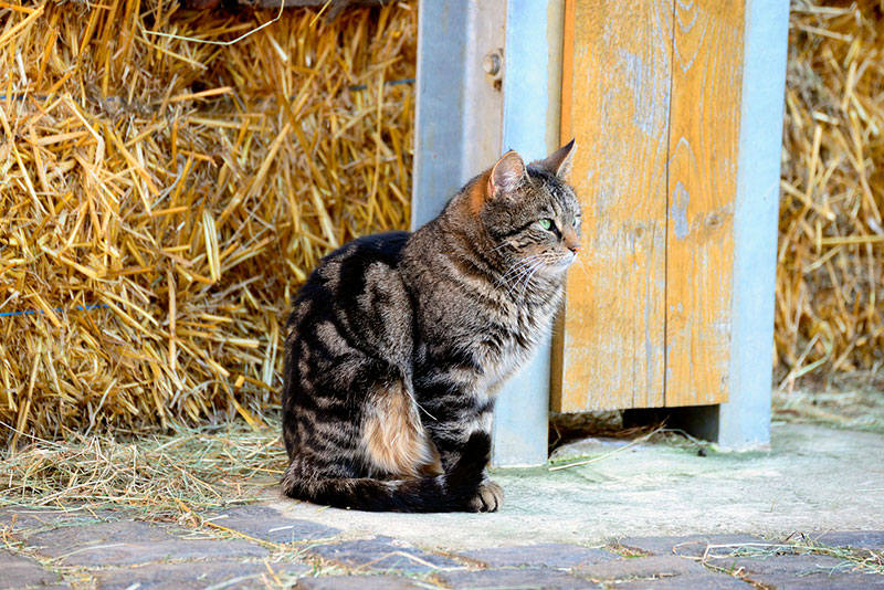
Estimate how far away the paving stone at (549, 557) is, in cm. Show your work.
Edges: (462, 555), (619, 556)
Physical size ≈ 38.6 cm
Size in pixels = √((619 − 462)² + (556 − 555)²) = 157 px
Focal length ≈ 1960 px
Depth = focal length × physical size ÷ size in pixels = 1960 × 38.6 ÷ 157 = 481.9 cm
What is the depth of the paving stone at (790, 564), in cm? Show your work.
Edges: (733, 565), (848, 566)
Physical size ≈ 28.4 cm
Size in pixels = √((848 − 733)² + (566 − 565)²) = 115 px
Depth = focal length × physical size ÷ size in pixels = 1960 × 28.4 ÷ 115 = 484.0 cm
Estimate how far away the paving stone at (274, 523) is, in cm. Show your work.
Edges: (222, 511), (330, 538)
Physical size ≈ 30.4 cm
Size in pixels = √((330 − 222)² + (538 − 511)²) = 111 px
Depth = focal length × physical size ÷ size in pixels = 1960 × 30.4 ÷ 111 = 536.8 cm
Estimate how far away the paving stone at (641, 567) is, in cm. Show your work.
Edges: (574, 572), (698, 563)
Physical size ≈ 29.6 cm
Size in pixels = √((698 − 574)² + (572 − 563)²) = 124 px
Depth = focal length × physical size ÷ size in pixels = 1960 × 29.6 ÷ 124 = 467.9 cm
